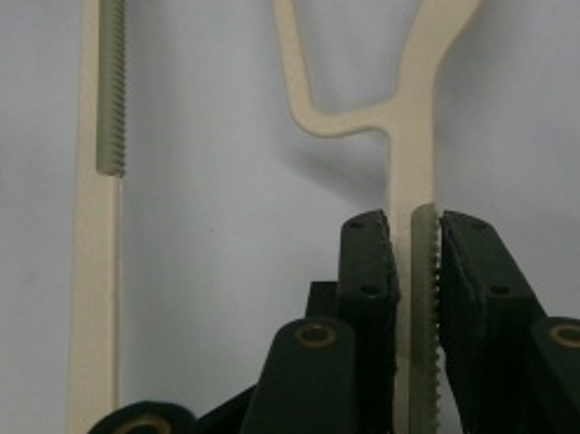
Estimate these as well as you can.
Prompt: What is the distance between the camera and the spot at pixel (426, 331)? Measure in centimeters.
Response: Estimated at 8.5 cm.

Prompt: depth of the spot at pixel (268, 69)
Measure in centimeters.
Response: Approximately 15.5 cm.

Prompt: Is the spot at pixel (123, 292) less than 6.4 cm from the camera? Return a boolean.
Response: False

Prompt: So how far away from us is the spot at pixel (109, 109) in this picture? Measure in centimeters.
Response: It's 13.5 cm away.

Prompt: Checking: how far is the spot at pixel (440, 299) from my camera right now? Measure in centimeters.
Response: The camera is 8.7 cm from the spot at pixel (440, 299).

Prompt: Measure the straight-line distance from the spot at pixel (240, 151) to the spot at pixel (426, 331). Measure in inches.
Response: My estimate is 3.3 in.

